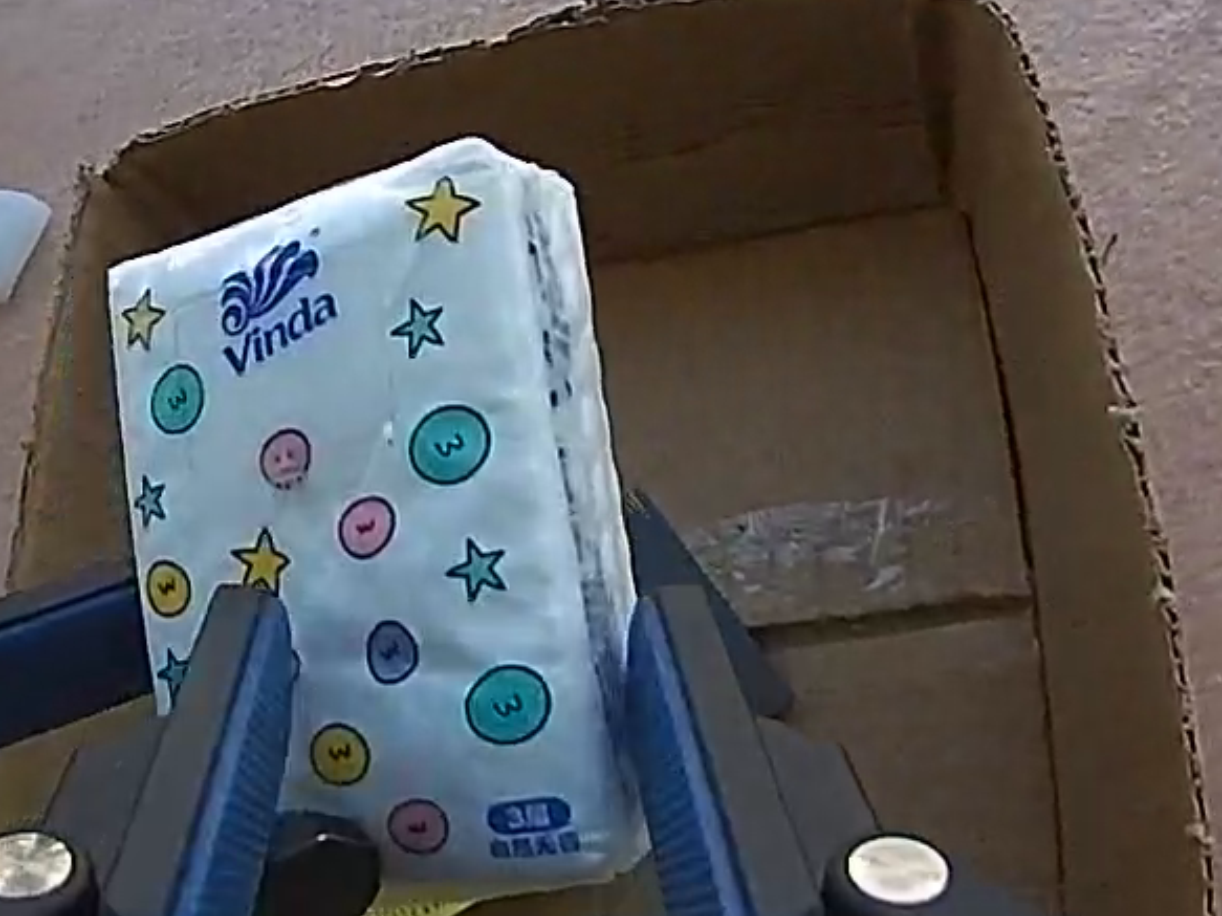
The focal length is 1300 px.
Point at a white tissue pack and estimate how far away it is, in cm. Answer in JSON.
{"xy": [355, 384], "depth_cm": 12.8}
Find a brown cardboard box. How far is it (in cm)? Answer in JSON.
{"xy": [866, 393], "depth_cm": 22.8}
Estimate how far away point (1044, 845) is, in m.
0.181
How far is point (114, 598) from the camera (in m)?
0.146
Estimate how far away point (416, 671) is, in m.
0.119
